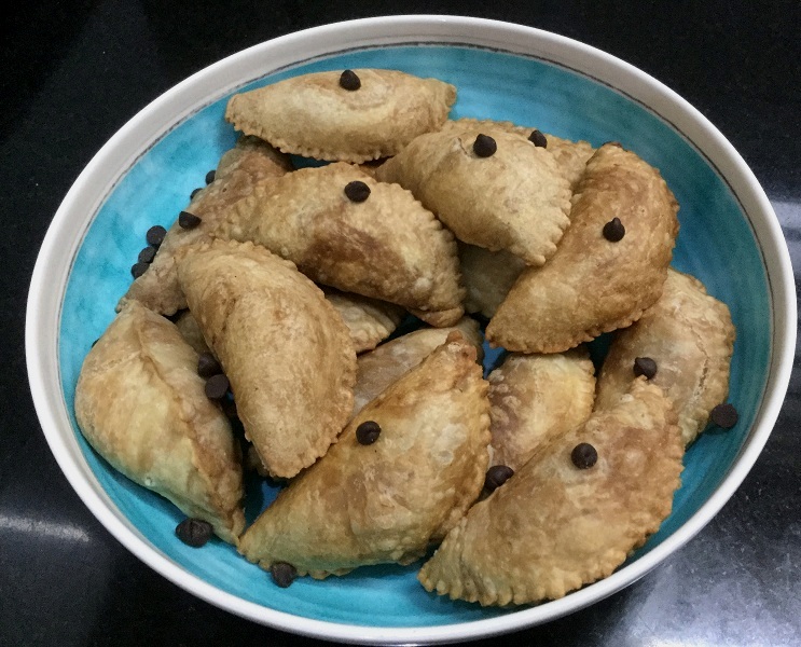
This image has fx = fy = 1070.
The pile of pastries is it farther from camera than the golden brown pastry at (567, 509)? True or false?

true

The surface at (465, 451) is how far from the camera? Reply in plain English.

The depth is 38.1 centimeters.

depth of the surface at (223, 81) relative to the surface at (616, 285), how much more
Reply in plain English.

About 6.7 centimeters further away.

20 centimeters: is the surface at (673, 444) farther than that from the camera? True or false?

true

